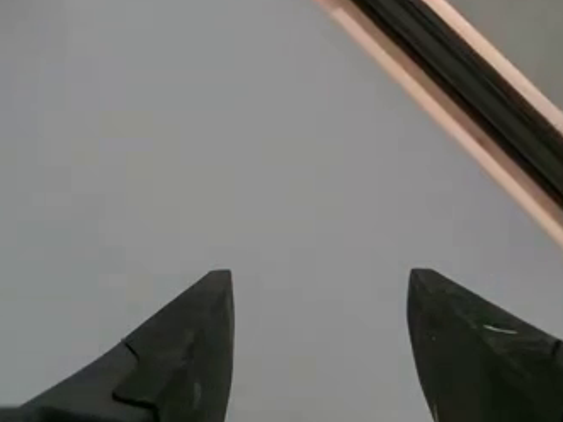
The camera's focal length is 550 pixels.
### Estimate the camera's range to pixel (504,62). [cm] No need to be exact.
31 cm

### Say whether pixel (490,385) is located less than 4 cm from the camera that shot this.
No

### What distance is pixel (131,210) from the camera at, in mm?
283 mm

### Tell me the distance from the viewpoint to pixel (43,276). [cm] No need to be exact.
27 cm

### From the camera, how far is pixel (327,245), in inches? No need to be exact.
11 in

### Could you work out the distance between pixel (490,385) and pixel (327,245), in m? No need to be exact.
0.21 m

